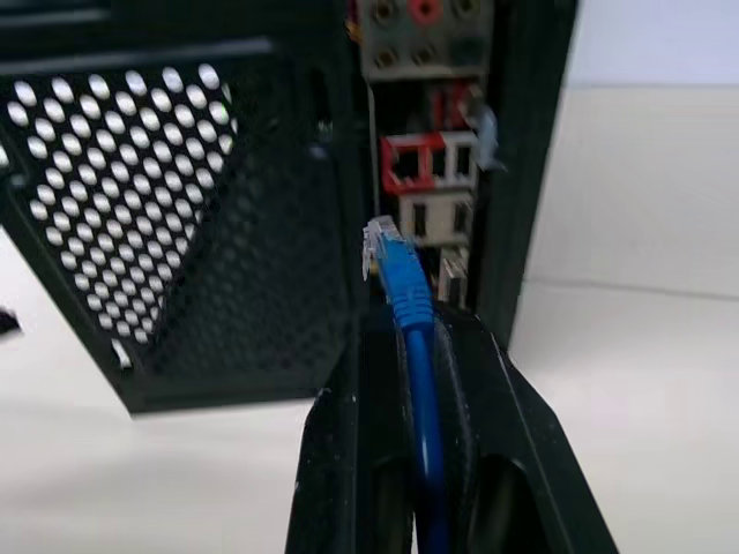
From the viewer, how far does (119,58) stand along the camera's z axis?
128 mm

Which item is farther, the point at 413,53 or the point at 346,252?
the point at 346,252

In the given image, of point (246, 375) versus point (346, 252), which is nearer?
point (346, 252)

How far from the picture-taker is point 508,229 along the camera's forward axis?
17.5cm

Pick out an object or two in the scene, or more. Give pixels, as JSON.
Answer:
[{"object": "blue ethernet cable", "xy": [418, 381]}]

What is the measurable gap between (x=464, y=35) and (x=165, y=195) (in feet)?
0.361

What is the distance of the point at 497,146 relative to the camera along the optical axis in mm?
154

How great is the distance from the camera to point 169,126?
142 mm

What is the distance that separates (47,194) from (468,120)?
14.3cm

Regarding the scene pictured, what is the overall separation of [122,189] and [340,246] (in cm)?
7.8

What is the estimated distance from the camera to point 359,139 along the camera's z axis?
0.149 meters

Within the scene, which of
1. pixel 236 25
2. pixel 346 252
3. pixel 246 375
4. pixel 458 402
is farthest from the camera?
pixel 246 375

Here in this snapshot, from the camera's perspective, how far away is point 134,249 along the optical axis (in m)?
0.171

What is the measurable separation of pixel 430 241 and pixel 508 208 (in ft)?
0.104

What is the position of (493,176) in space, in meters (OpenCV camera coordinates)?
(0.046, -0.036, 0.161)

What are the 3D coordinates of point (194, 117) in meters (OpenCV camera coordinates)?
(-0.053, -0.050, 0.141)

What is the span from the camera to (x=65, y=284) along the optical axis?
17.8 centimetres

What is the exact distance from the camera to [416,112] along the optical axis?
147 mm
